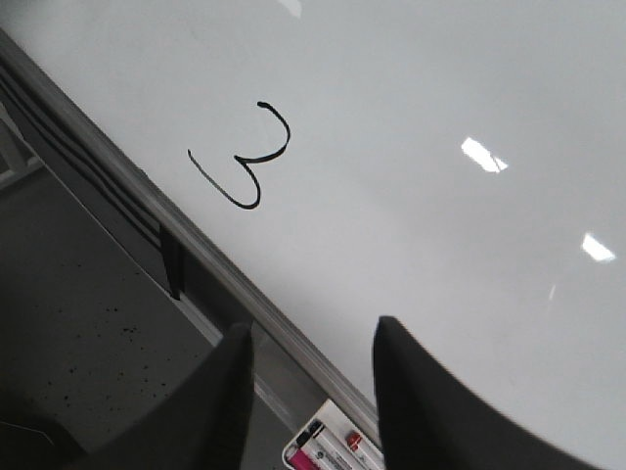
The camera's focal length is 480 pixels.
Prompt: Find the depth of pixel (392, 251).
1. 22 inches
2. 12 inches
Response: 2

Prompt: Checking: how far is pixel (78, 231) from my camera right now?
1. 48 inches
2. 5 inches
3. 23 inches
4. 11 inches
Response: 1

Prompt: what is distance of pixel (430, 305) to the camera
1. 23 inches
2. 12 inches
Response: 2

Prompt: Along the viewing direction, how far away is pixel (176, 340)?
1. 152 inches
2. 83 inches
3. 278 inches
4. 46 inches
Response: 4

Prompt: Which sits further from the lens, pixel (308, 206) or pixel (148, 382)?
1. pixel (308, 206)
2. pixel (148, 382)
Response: 2

